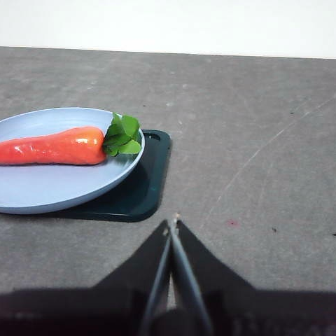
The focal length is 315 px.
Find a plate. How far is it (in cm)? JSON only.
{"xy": [33, 189], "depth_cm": 31.9}
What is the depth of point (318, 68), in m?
0.65
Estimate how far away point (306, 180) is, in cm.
34.5
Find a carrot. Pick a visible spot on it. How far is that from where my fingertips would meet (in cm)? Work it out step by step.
Where the fingertips would meet: at (174, 242), depth ≈ 12.3 cm
Carrot: at (43, 147), depth ≈ 33.4 cm
Ahead = object depth − fingertip depth = 33.4 − 12.3 = 21.1 cm
Right of the fingertips ≈ -13.6 cm
Down from the fingertips ≈ -5.0 cm
Straight-line distance = √(ahead² + right² + down²) = √(21.1² + (-13.6)² + (-5.0)²) = 25.6 cm
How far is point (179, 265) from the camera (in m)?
0.10
